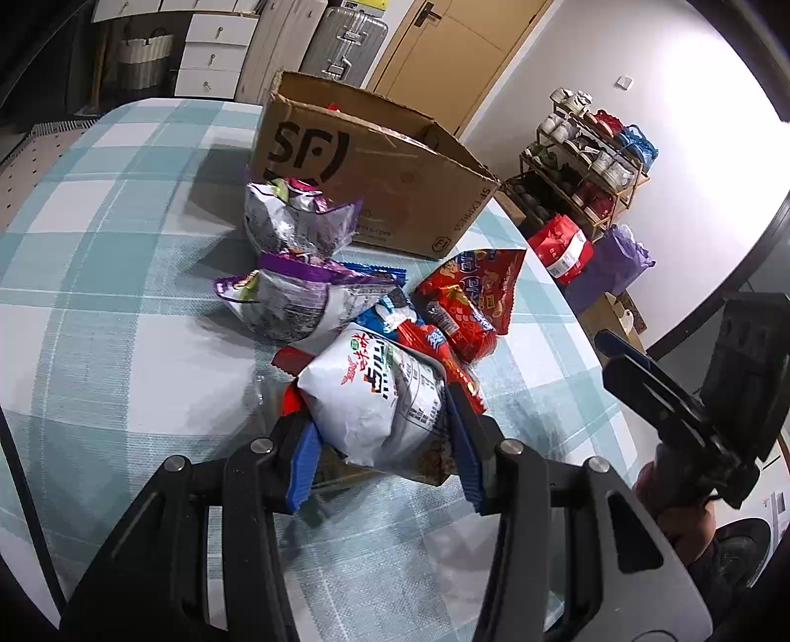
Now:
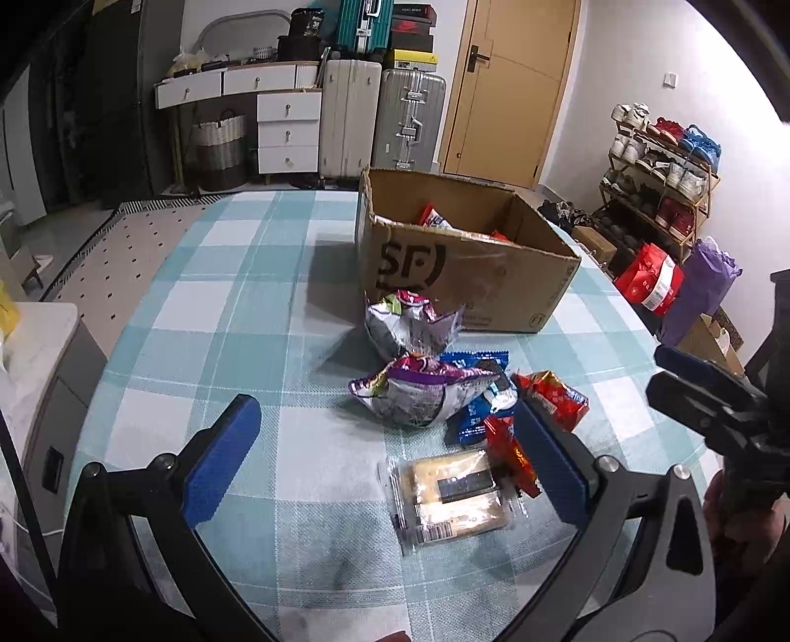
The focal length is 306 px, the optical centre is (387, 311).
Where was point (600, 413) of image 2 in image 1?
[508, 355]
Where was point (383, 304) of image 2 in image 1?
[267, 186]
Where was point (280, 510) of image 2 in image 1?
[132, 446]
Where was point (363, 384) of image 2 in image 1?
[231, 284]
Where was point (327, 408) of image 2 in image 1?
[190, 316]
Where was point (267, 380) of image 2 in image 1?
[129, 283]
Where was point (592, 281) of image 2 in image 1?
[501, 228]
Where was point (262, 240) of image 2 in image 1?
[157, 141]
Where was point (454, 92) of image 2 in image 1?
[394, 41]
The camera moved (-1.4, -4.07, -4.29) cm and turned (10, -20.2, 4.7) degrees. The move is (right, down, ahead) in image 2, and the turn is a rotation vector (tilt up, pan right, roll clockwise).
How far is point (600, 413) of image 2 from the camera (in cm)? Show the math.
In image 1: (508, 355)
Lens distortion: too large to triangulate
Depth by eye ~ 29.7 cm
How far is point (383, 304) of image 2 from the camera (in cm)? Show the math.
In image 1: (267, 186)
Lens distortion: too large to triangulate
Depth by eye ~ 25.5 cm
